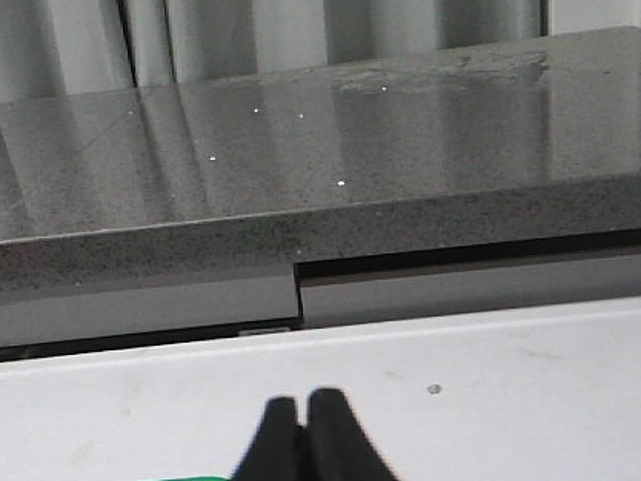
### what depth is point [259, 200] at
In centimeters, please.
54.8

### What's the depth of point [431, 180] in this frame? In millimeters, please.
543

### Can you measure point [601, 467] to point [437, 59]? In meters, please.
0.699

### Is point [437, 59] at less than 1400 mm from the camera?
yes

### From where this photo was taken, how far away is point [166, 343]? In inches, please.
22.8

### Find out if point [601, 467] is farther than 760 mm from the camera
no

